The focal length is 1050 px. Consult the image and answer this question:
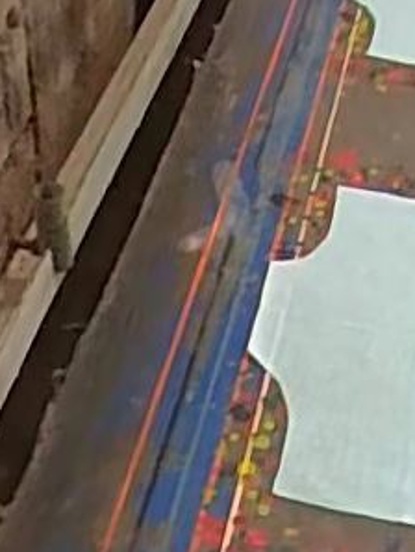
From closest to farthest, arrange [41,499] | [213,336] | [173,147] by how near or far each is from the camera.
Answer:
[41,499] → [213,336] → [173,147]

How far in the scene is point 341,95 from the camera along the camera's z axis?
89.7 cm

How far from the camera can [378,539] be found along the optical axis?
569 millimetres

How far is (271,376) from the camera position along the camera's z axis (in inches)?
25.52

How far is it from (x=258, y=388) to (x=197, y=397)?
0.127 ft

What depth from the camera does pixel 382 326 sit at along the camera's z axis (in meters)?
0.684

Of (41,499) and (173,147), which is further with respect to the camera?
(173,147)

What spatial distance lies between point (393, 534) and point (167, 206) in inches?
12.32

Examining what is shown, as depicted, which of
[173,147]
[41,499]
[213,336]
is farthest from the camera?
[173,147]

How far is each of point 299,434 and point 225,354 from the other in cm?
7.6

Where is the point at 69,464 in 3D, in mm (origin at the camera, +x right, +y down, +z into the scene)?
(-79, 107, 598)

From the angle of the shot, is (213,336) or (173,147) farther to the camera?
(173,147)

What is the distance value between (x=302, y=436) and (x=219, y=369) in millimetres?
71

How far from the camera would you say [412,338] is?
67.7 cm

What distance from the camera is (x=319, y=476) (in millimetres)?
592

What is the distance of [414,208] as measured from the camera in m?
0.797

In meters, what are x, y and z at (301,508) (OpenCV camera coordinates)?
(0.052, 0.130, 0.579)

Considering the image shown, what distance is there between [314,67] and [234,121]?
0.394 ft

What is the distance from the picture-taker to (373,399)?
63.9cm

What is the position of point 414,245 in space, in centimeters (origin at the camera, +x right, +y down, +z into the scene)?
(15.1, -2.2, 76.1)

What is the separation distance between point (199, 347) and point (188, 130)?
9.63 inches

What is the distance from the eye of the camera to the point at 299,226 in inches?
30.03

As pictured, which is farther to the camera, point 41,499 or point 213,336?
point 213,336
